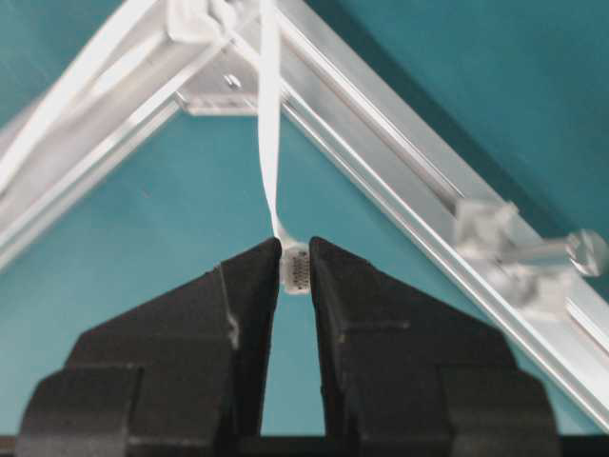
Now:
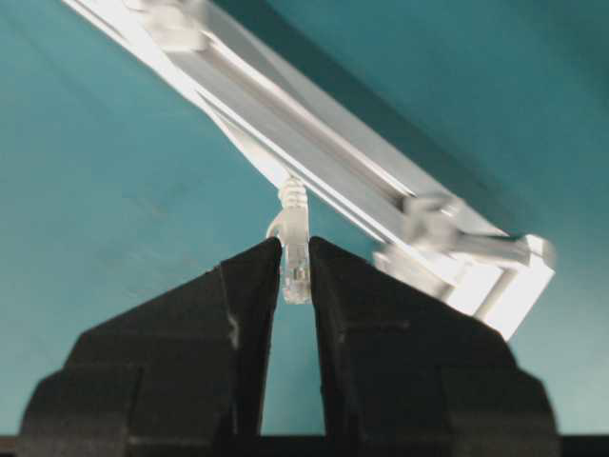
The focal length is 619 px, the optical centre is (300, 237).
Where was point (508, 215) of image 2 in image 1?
out of view
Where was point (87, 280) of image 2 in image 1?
out of view
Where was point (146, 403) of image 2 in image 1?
on the gripper
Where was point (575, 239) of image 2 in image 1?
out of view
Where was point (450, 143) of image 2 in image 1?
out of view
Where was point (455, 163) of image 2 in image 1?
out of view
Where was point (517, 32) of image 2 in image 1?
out of view
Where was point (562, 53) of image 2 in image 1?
out of view
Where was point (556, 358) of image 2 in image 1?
out of view
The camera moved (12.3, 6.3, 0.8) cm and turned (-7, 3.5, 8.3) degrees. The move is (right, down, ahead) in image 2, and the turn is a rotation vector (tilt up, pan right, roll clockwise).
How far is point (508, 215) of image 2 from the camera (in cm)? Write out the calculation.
Same point in image 1: out of view, so can't triangulate
Estimated depth ≈ 27.6 cm
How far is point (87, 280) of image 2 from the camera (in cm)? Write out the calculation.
Same point in image 1: out of view, so can't triangulate
Estimated depth ≈ 25.0 cm
